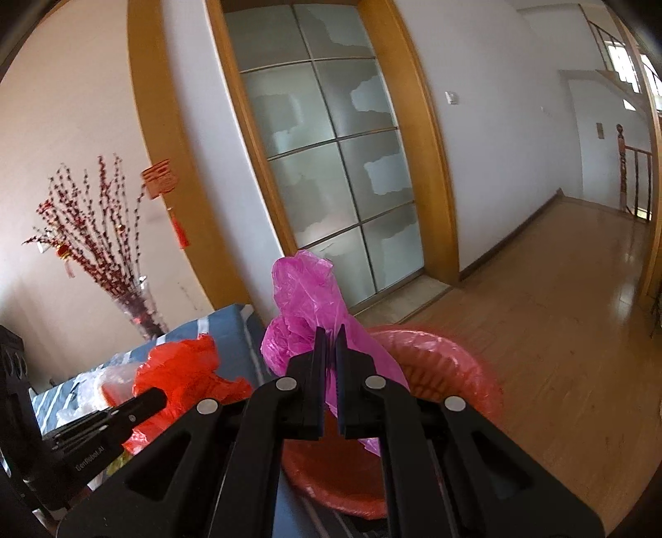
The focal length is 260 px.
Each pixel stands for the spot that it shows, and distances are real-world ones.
Measured point to point, the point at (377,205) and the point at (525,154) are 65.6 inches apart.
Out of the red bag at (438,360) and the magenta plastic bag at (304,298), closest to the camera is the magenta plastic bag.
The point at (377,205) has a depth from the camera of 59.7 inches.
The depth of the point at (525,154) exceeds that of the point at (365,138) by 12.5 inches.
The photo places the point at (190,325) at a depth of 21.8 inches.
From where the picture was taken, the point at (498,185) is about 61.9 inches away.
